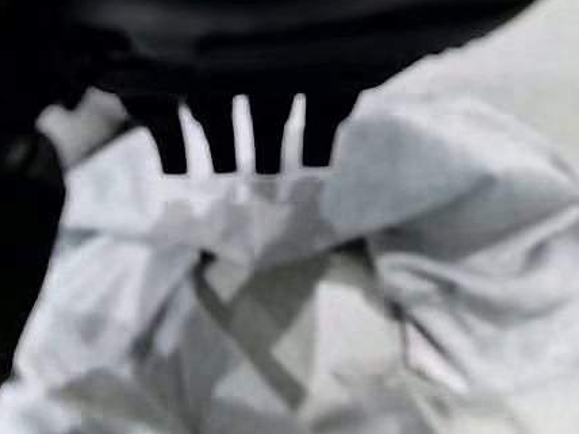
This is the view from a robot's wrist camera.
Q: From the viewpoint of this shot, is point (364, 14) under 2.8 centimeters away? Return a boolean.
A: False
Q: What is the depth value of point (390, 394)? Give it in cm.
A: It's roughly 15.3 centimeters from the lens.
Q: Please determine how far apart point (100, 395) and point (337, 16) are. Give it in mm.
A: Just about 149 millimeters.
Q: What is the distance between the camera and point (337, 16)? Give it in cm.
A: The depth is 6.1 centimeters.
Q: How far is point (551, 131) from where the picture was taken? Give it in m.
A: Depth: 0.207 meters.
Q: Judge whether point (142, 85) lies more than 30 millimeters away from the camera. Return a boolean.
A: True
